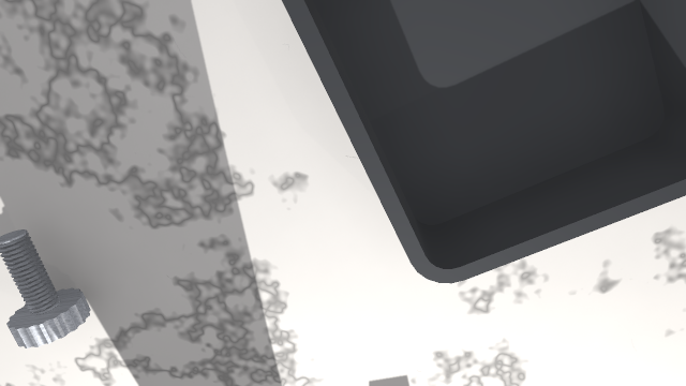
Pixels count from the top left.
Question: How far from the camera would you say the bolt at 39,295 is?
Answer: It's about 24.5 cm away.

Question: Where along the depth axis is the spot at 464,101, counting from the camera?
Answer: I'd say 22.1 cm.

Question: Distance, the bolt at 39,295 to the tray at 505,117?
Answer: Estimated: 26.9 cm.

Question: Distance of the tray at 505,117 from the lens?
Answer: It's about 22.3 cm away.

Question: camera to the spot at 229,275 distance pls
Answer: Roughly 26.4 cm from the viewpoint.

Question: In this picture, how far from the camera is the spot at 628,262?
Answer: Maybe 25.4 cm.

